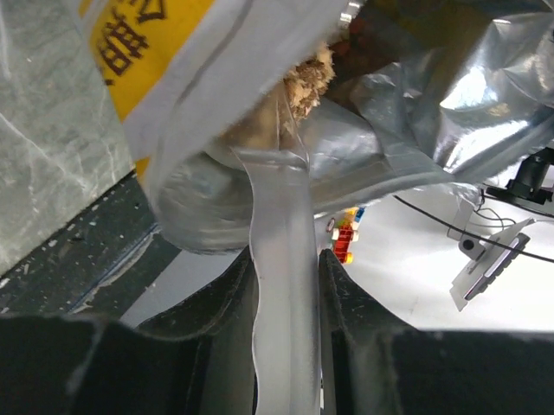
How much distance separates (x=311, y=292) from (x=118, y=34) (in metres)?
0.107

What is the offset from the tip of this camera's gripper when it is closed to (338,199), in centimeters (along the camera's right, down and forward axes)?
(2.2, -2.2, 2.7)

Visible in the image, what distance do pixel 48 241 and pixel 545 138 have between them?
326 millimetres

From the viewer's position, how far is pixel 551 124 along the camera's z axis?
0.185m

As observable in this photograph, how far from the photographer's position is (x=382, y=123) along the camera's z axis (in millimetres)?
189

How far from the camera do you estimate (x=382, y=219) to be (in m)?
1.207

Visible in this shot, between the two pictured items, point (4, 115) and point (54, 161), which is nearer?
point (4, 115)

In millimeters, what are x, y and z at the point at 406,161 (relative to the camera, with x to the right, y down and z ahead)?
(65, -23, 181)

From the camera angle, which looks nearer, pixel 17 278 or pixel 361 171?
pixel 361 171

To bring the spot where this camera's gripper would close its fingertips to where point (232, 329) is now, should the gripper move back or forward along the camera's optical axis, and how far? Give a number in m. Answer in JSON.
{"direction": "back", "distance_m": 0.069}

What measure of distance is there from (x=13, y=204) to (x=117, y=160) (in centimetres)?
7.8

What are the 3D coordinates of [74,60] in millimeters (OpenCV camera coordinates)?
(-130, -95, 252)

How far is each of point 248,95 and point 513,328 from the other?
148.5cm

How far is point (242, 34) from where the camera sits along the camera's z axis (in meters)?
0.105

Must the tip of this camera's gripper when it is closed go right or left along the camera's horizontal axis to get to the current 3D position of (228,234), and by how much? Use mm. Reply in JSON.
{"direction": "left", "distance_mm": 28}

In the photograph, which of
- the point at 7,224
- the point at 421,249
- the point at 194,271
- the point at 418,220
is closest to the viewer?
the point at 7,224

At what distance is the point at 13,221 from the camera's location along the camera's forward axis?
256 millimetres

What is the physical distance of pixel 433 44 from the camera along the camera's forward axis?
0.213 metres

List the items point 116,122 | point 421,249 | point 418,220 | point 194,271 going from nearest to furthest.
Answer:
point 116,122
point 194,271
point 418,220
point 421,249

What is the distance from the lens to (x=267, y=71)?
0.100 meters

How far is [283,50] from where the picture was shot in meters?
0.097

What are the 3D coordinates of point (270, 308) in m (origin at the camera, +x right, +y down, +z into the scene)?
(-0.002, 0.033, 0.123)

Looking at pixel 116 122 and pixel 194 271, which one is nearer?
pixel 116 122

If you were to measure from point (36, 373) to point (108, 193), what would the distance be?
30.2 centimetres

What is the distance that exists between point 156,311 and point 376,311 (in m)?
0.370

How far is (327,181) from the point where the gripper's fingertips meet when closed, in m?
0.046

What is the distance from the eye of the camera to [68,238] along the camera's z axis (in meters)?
0.293
